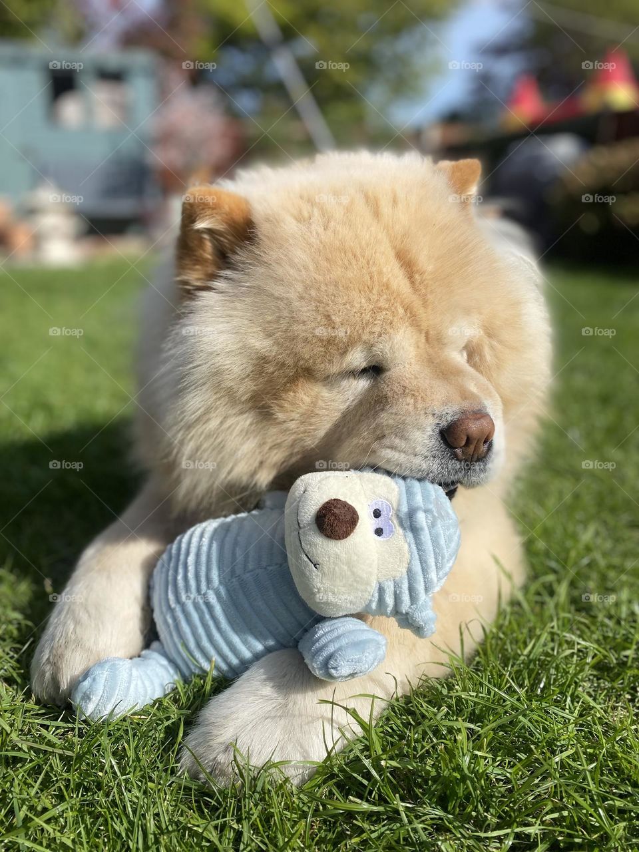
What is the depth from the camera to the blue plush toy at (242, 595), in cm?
47.8
